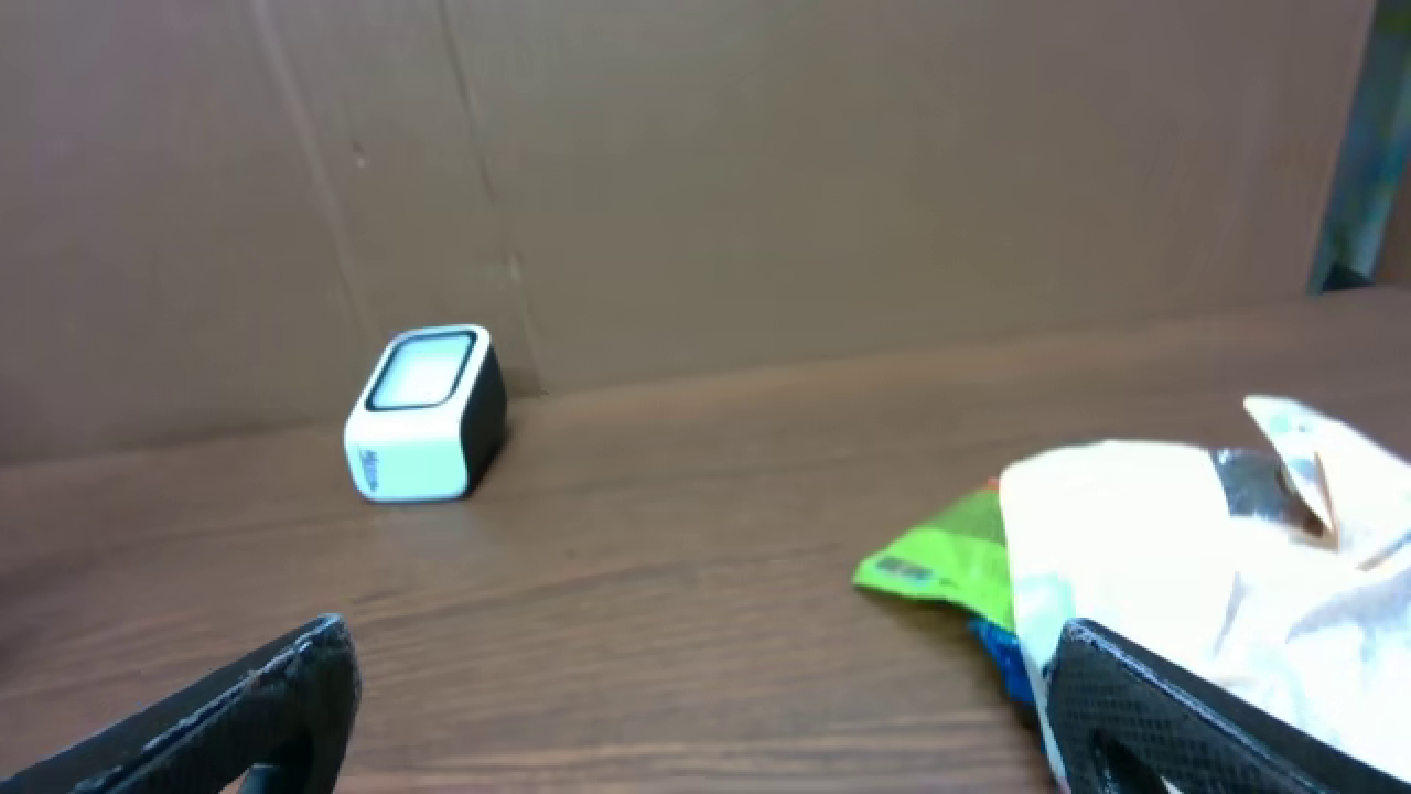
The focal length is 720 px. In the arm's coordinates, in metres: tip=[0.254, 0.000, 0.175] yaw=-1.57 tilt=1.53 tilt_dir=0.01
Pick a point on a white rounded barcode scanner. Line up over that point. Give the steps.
White rounded barcode scanner: pixel (424, 431)
Where the gripper would land: below the picture
Error right in the picture ≈ -0.216 m
Error up in the picture ≈ 0.358 m
Picture right, in the arm's axes = (cos(yaw), sin(yaw)) = (cos(-1.57), sin(-1.57)) = (0.001, -1.000)
Picture up, in the arm's axes = (-sin(yaw), cos(yaw)) = (1.000, 0.001)
Move = error right · picture right + error up · picture up = -0.216 · (0.001, -1.000) + 0.358 · (1.000, 0.001) = (0.358, 0.216) m
New position = tip + move = (0.254, 0.000) + (0.358, 0.216) = (0.612, 0.216) m
Length of the move = √(0.358² + 0.216²) = 0.418 m
Lined up already (within 0.02 m)? 0.418 ≥ 0.02, so no
